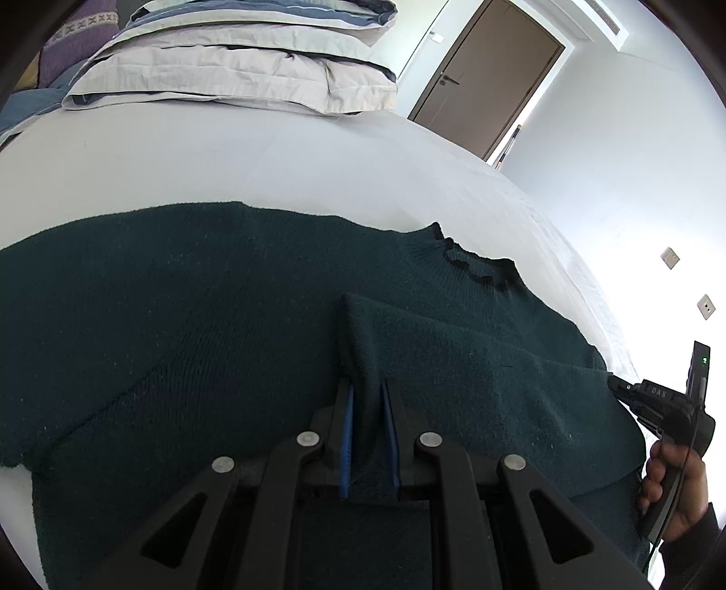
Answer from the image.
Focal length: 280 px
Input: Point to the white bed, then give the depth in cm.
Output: column 227, row 159, 21.4 centimetres
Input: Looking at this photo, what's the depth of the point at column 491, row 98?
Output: 172.1 centimetres.
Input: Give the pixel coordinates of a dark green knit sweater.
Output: column 182, row 318
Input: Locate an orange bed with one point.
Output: I can't see the orange bed here.
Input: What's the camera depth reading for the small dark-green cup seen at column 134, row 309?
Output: I can't answer that: there isn't a small dark-green cup in the photo.
